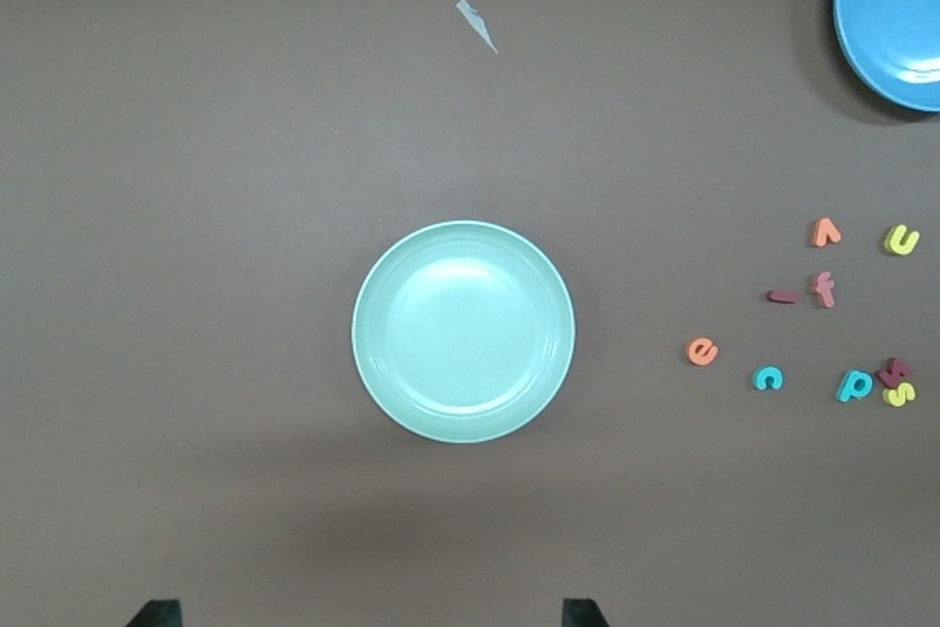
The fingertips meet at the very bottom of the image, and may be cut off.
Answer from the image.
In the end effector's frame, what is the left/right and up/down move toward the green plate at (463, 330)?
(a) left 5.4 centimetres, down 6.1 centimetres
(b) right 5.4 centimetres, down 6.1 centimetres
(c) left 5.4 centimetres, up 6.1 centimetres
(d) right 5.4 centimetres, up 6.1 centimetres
(d)
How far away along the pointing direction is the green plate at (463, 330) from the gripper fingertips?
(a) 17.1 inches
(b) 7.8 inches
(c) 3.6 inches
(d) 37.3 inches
(a)
